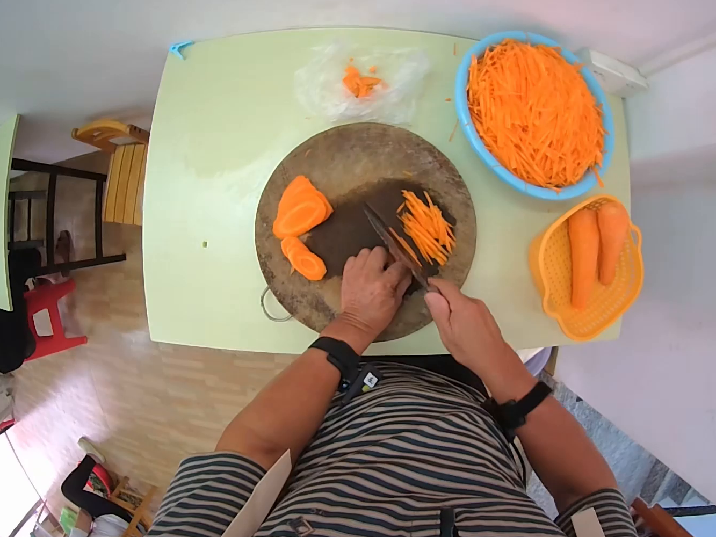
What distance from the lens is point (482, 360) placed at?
0.365 metres

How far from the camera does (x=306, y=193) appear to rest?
0.448 meters

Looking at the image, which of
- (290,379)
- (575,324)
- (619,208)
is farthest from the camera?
(575,324)

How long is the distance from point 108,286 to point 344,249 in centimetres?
132.9

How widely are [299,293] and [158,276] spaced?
28.5 cm

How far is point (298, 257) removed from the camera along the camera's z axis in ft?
1.557

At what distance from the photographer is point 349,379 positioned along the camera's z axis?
1.349ft

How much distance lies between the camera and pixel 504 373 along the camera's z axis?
1.146 feet

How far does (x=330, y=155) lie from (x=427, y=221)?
173 mm

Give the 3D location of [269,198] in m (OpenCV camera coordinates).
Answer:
(-0.135, -0.103, 0.480)

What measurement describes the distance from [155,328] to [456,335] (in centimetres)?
53.1

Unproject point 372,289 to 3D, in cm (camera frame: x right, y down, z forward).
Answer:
(1.9, 2.7, 43.8)

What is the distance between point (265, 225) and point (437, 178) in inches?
10.58

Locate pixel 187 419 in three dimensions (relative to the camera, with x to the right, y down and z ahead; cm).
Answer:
(-77.7, 66.3, 122.4)

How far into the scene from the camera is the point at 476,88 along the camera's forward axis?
0.402 m

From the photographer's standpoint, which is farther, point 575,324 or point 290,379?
point 575,324

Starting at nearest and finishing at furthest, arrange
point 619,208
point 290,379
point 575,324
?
point 290,379 < point 619,208 < point 575,324

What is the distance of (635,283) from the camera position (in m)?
0.442

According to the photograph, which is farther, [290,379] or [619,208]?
[619,208]

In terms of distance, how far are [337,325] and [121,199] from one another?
103.0 cm

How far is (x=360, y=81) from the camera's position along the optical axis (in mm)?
481

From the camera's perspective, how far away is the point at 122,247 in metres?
1.227
